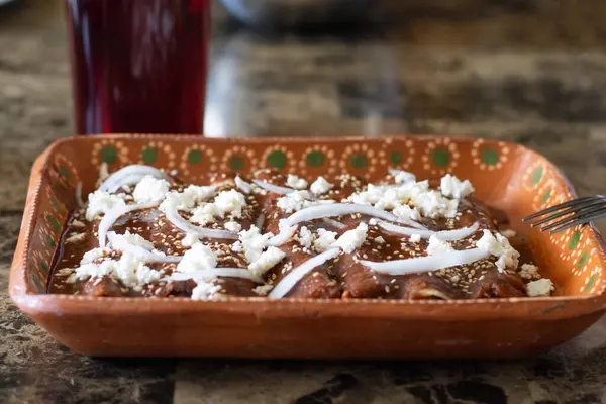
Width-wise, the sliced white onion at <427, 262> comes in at 7 mm.
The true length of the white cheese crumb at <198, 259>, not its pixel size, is 19 mm.
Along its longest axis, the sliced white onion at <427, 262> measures 60 mm.
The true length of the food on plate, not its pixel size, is 236 mm.
